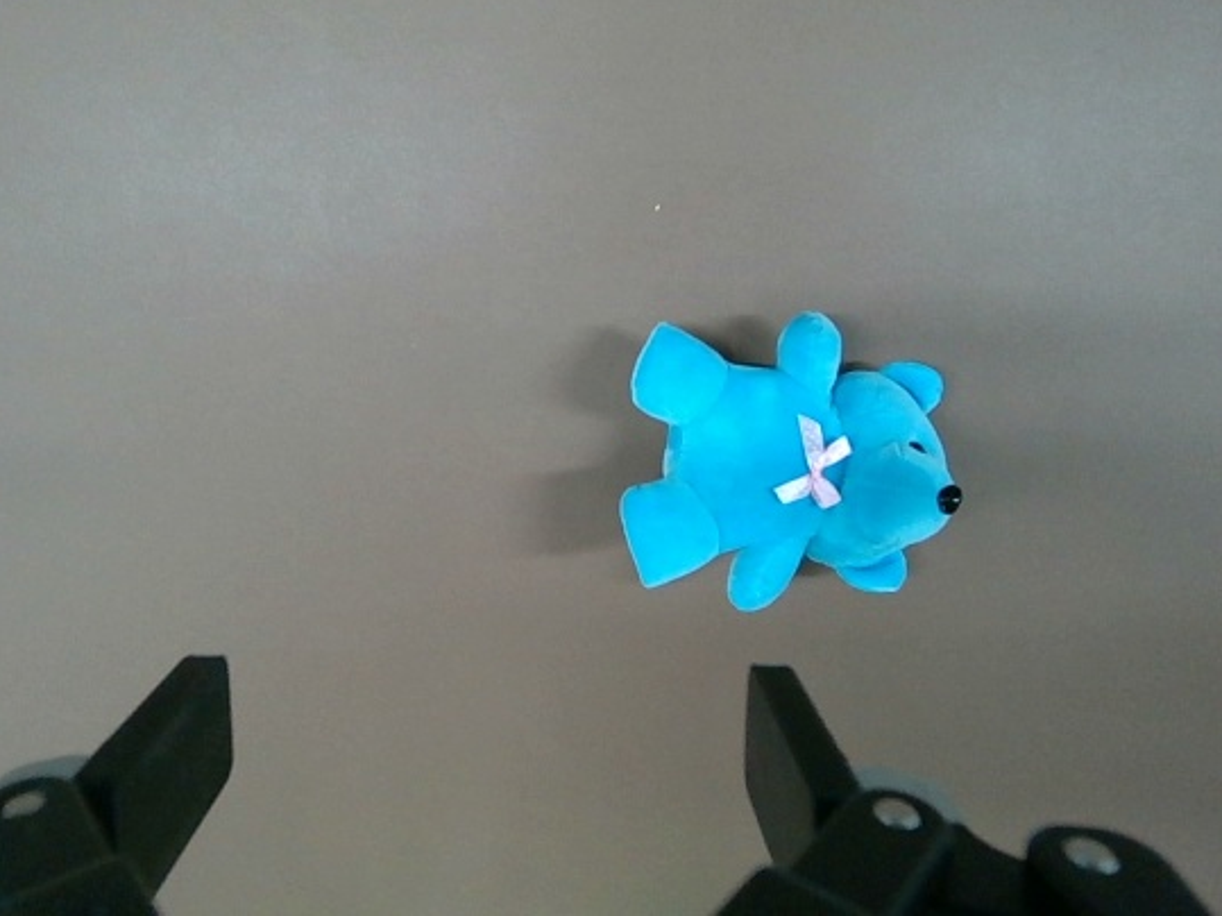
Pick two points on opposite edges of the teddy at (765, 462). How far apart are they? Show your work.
Actual span ≈ 15.6 cm
Endpoints: (664, 472), (941, 446)
Span in the image = √((941 − 664)² + (472 − 446)²) = 278 px
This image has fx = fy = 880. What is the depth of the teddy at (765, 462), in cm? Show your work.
Distance from the camera = focal length × actual span ÷ span in the image = 880 × 15.6 ÷ 278 = 49.4 cm
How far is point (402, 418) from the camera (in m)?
0.550
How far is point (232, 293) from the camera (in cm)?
54.0
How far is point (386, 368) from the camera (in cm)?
54.5
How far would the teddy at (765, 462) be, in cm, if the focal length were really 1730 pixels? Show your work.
Distance from the camera = focal length × actual span ÷ span in the image = 1730 × 15.6 ÷ 278 = 97.1 cm
